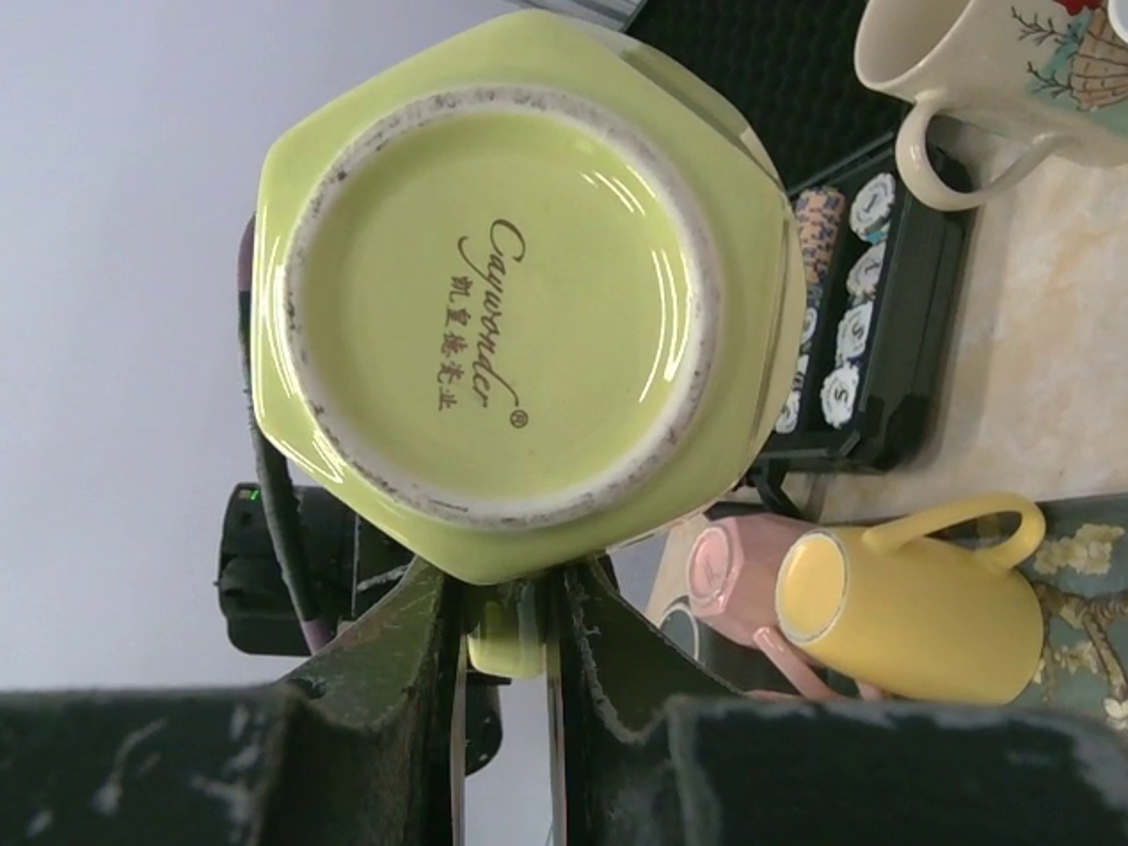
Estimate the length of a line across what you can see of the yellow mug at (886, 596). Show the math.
Real size ~ 12.1 cm
Endpoints: (775, 595), (1036, 599)
Size in pixels = sqrt((1036 - 775)**2 + (599 - 595)**2) = 261 px
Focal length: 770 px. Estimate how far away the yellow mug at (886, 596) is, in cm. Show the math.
Depth = focal length * real size / size in pixels = 770 * 12.1 / 261 = 35.7 cm
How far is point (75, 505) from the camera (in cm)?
67.1
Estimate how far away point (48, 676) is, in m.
0.67
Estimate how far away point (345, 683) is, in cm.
7.5
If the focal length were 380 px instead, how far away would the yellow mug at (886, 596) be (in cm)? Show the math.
Depth = focal length * real size / size in pixels = 380 * 12.1 / 261 = 17.6 cm
